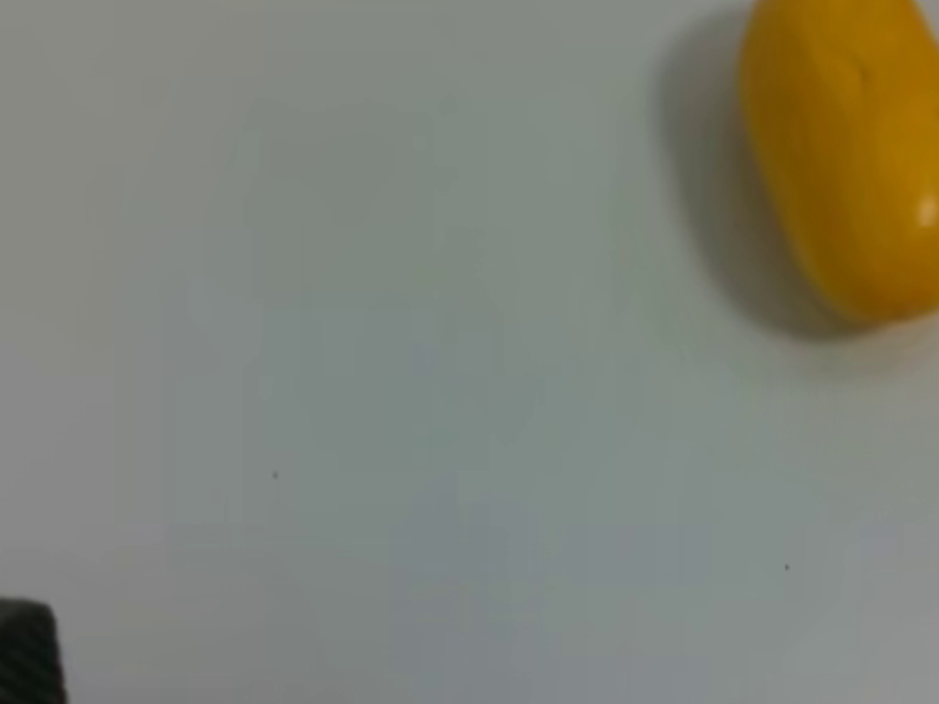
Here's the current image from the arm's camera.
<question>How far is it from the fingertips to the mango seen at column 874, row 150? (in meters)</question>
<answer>0.258 m</answer>
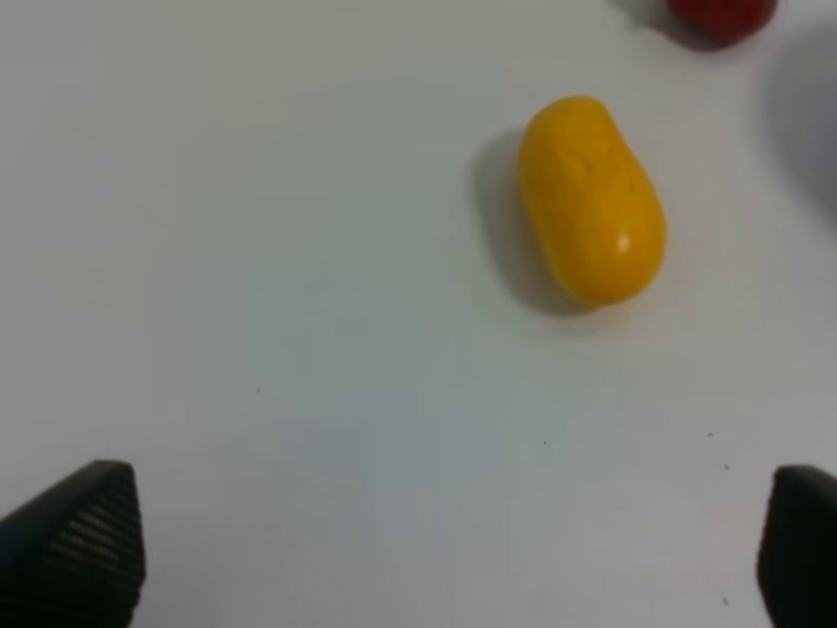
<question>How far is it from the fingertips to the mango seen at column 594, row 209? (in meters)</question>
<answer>0.258 m</answer>
